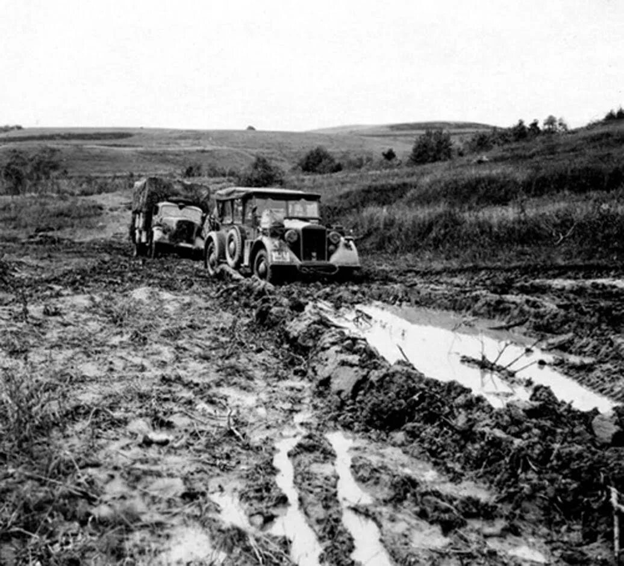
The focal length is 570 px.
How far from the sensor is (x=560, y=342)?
6.88 m

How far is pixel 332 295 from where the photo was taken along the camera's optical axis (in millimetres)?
9820

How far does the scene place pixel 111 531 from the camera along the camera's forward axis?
9.32 ft

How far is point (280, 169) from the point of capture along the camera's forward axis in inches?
1682

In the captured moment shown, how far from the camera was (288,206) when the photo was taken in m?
11.4

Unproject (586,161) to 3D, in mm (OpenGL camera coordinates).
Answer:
(8991, 3967, -18766)

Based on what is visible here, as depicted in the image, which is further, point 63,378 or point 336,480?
point 63,378

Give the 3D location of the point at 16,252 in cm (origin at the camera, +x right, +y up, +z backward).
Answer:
(-849, 88, -1645)

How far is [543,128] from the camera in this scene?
120 feet

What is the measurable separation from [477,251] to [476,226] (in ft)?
3.98

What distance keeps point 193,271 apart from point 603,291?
27.6 feet

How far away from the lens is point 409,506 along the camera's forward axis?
340 centimetres

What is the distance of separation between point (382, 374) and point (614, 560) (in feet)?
7.90

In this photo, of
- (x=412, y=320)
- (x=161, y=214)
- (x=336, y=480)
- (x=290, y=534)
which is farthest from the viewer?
(x=161, y=214)

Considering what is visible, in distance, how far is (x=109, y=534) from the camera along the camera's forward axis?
2820mm

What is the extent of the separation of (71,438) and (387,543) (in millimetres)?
2181

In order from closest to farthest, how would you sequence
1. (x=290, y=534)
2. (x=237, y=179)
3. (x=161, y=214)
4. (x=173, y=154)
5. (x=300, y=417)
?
(x=290, y=534) < (x=300, y=417) < (x=161, y=214) < (x=237, y=179) < (x=173, y=154)

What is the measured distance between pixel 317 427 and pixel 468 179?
16426 mm

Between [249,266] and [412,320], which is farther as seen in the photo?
[249,266]

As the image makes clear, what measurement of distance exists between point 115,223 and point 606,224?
19726mm

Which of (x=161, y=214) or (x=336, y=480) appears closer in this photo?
(x=336, y=480)

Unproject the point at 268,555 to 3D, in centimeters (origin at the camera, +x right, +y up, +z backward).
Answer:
(-21, -134, -283)

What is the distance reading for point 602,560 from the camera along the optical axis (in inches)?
111
